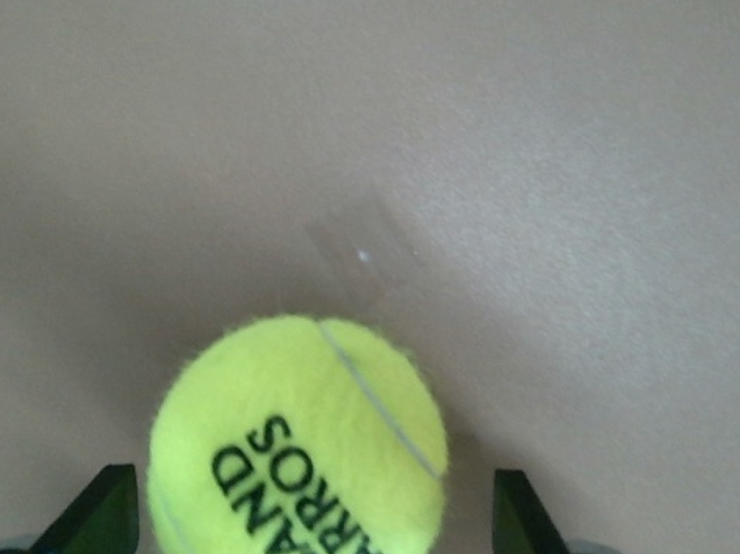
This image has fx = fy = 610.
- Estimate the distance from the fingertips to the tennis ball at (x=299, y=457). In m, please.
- 0.055 meters
